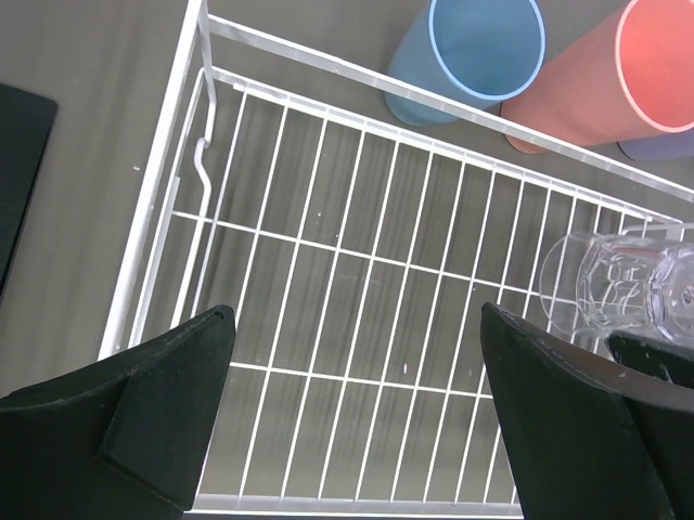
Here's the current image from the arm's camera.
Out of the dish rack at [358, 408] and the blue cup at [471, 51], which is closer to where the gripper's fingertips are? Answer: The dish rack.
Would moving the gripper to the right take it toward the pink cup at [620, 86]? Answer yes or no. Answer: Yes.
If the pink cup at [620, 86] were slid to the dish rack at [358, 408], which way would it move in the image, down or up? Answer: Down.
